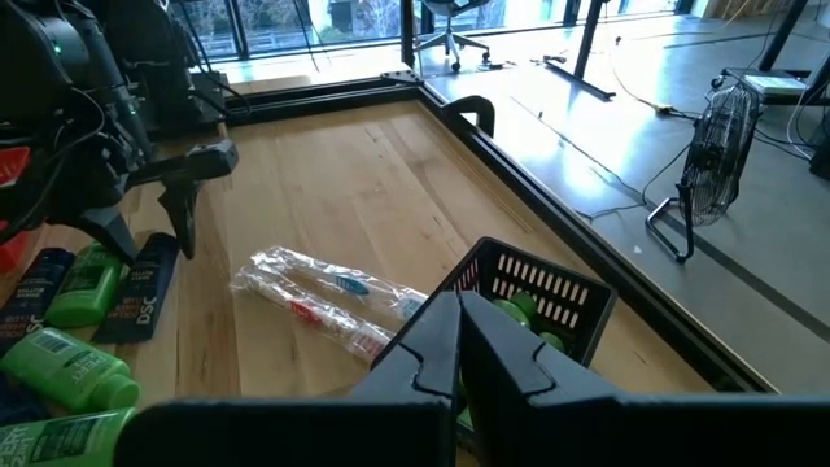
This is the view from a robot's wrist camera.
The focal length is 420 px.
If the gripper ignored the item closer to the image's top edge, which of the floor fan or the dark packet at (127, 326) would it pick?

the dark packet

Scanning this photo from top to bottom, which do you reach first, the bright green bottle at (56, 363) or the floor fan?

the floor fan

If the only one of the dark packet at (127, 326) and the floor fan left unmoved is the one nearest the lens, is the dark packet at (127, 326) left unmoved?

yes

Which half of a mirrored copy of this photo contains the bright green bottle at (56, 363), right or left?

right

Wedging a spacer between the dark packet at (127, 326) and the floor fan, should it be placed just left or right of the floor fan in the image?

left

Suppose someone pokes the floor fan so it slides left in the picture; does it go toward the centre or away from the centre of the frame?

toward the centre

